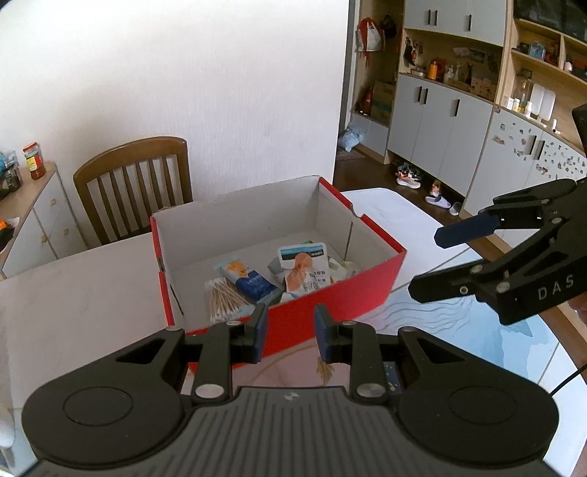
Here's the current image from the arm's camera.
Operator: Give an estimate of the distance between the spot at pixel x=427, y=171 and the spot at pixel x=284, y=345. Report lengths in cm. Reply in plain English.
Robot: The direct distance between the spot at pixel x=427, y=171 and the spot at pixel x=284, y=345 works out to 236.5 cm.
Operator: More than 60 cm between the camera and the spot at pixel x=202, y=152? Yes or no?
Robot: yes
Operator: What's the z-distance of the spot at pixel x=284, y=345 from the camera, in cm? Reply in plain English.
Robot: The distance between the lens and the spot at pixel x=284, y=345 is 32.1 cm.
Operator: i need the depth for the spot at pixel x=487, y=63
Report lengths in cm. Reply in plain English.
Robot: The spot at pixel x=487, y=63 sits 144.8 cm from the camera.
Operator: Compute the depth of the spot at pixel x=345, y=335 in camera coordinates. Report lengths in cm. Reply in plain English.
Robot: The estimated depth of the spot at pixel x=345, y=335 from the camera is 9.9 cm.
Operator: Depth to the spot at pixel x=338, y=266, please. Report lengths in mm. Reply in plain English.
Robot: The distance from the camera to the spot at pixel x=338, y=266 is 376 mm.
